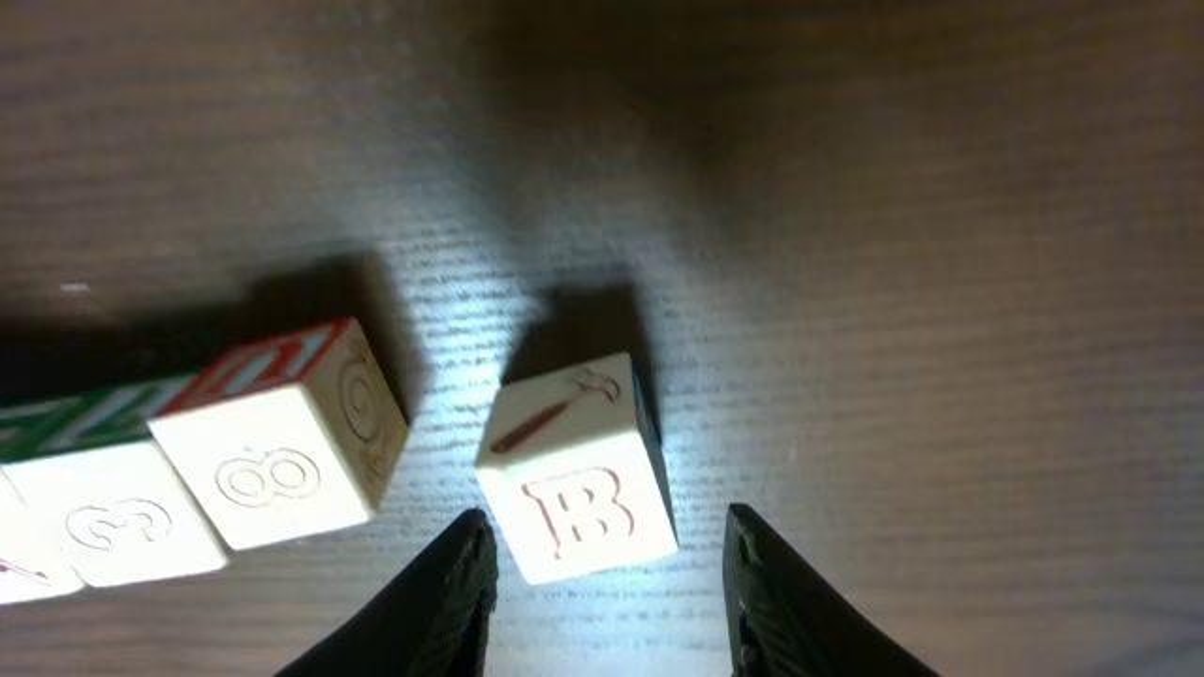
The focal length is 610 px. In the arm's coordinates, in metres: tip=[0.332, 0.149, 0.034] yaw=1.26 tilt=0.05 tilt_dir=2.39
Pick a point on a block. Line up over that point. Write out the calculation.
Block: pixel (570, 467)
Spot straight below the gripper: (594, 504)
Gap right in the image ≈ -0.004 m
Gap up in the image ≈ 0.008 m
Image right, in the arm's axes = (cos(yaw), sin(yaw)) = (cos(1.26), sin(1.26)) = (0.306, 0.952)
Image up, in the arm's axes = (-sin(yaw), cos(yaw)) = (-0.952, 0.306)
Move = gap right × image right + gap up × image up = -0.004 × (0.306, 0.952) + 0.008 × (-0.952, 0.306) = (-0.009, -0.001) m
Goal = tip + move = (0.332, 0.149) + (-0.009, -0.001) = (0.323, 0.148) m
Distance to move = √((-0.009)² + (-0.001)²) = 0.009 m
Lined up before the move (within 0.02 m)? 0.009 < 0.02, so yes
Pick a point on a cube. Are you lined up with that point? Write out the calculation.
Cube: pixel (98, 486)
Spot straight below the gripper: (594, 504)
Gap right in the image ≈ -0.089 m
Gap up in the image ≈ 0.002 m
Image right, in the arm's axes = (cos(yaw), sin(yaw)) = (cos(1.26), sin(1.26)) = (0.306, 0.952)
Image up, in the arm's axes = (-sin(yaw), cos(yaw)) = (-0.952, 0.306)
Move = gap right × image right + gap up × image up = -0.089 × (0.306, 0.952) + 0.002 × (-0.952, 0.306) = (-0.029, -0.084) m
Goal = tip + move = (0.332, 0.149) + (-0.029, -0.084) = (0.303, 0.065) m
Distance to move = √((-0.029)² + (-0.084)²) = 0.089 m
Lined up (within 0.02 m)? 0.089 ≥ 0.02, so no
